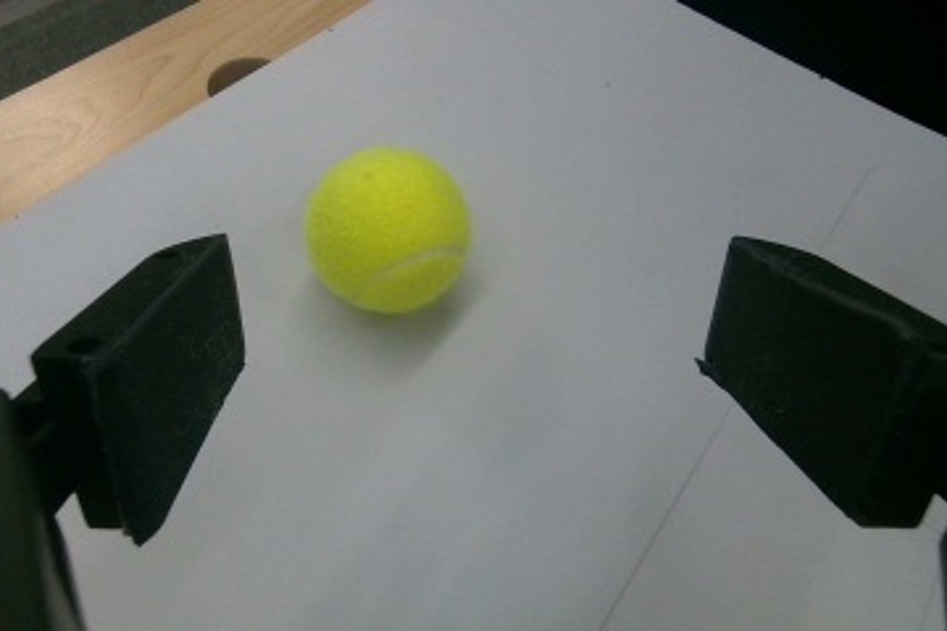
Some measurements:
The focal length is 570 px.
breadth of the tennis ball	6.2 cm
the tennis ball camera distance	20.4 cm
